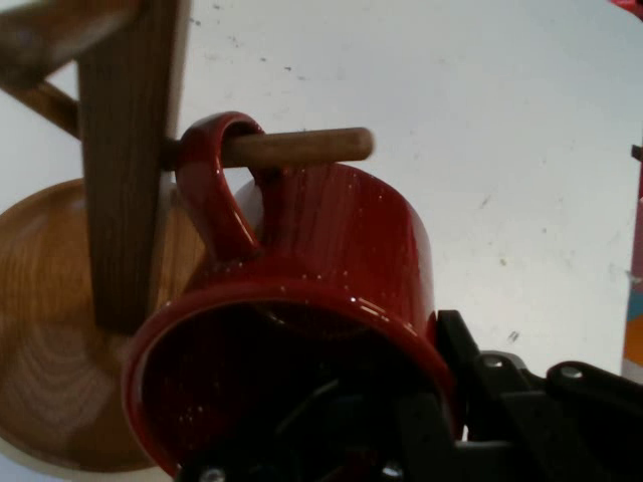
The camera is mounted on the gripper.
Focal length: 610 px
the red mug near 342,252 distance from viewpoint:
14.7 cm
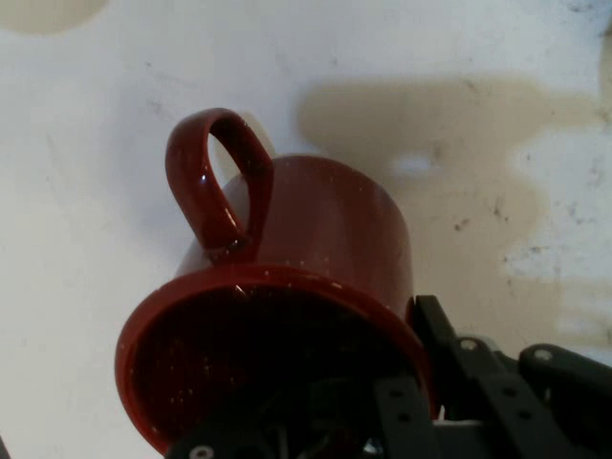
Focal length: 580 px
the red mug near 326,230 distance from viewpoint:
15.1 cm
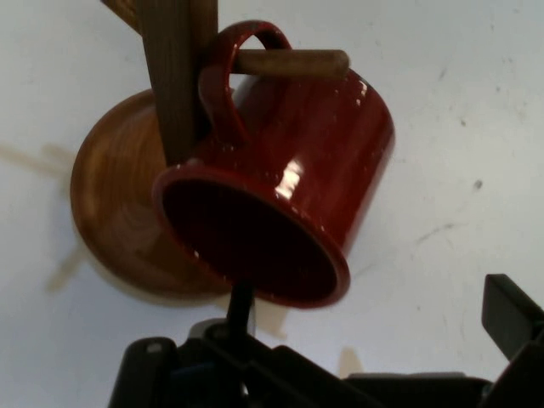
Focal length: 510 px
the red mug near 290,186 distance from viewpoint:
20.4 cm
